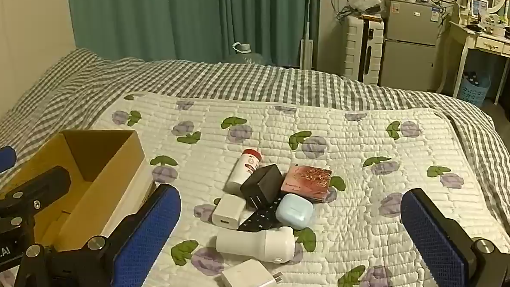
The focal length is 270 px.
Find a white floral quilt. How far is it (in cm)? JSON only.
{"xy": [370, 166], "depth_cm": 42.4}
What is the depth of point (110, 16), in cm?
107.6
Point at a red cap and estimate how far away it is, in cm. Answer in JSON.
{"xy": [253, 153], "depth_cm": 43.8}
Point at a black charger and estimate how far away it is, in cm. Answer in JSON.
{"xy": [262, 183], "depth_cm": 37.0}
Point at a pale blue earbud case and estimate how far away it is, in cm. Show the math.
Position in the image: (294, 211)
Edge pixels: (278, 205), (311, 219)
Size in pixels = sqrt((311 - 278)^2 + (219 - 205)^2) = 36 px
Real size ≈ 4.8 cm
Distance from the camera = focal length * real size / size in pixels = 270 * 4.8 / 36 = 36.0 cm
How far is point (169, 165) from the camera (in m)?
0.419
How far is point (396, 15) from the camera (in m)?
1.656
